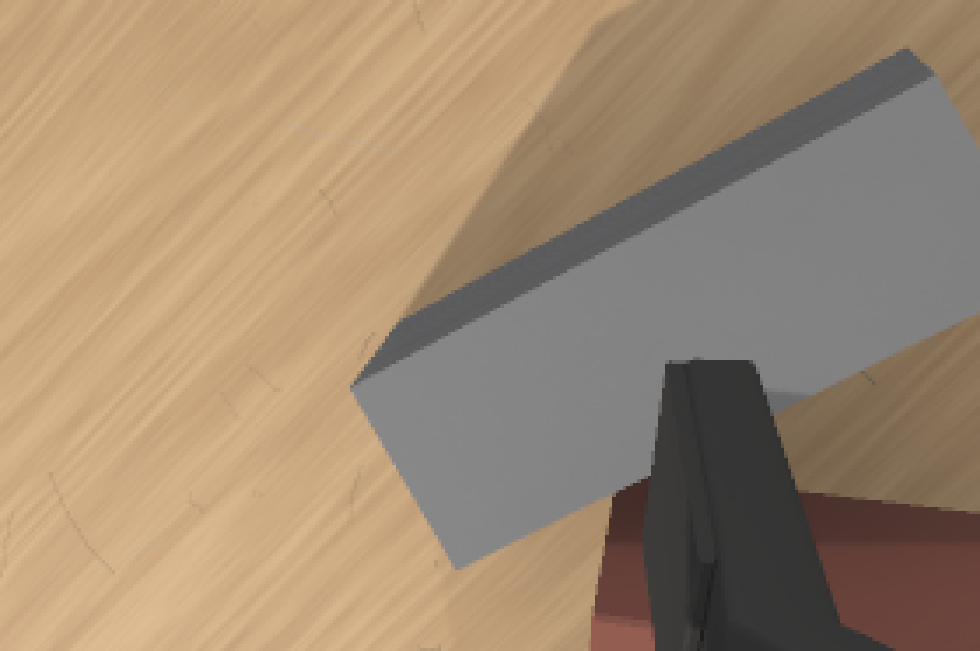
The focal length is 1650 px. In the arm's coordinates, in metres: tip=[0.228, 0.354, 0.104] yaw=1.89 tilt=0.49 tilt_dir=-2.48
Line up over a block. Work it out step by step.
Block: at (694, 274)
Where the gripper would land: (519, 148)
Gap right in the picture ≈ 0.032 m
Gap up in the picture ≈ -0.012 m
Picture right, in the arm's axes = (cos(yaw), sin(yaw)) = (cos(1.89), sin(1.89)) = (-0.314, 0.949)
Picture up, in the arm's axes = (-sin(yaw), cos(yaw)) = (-0.949, -0.314)
Move = gap right × picture right + gap up × picture up = 0.032 × (-0.314, 0.949) + (-0.012) × (-0.949, -0.314) = (0.001, 0.034) m
Target = tip + move = (0.228, 0.354) + (0.001, 0.034) = (0.229, 0.388) m
Distance to move = √(0.001² + 0.034²) = 0.034 m
Lined up to begin with (within 0.02 m)? 0.034 ≥ 0.02, so no
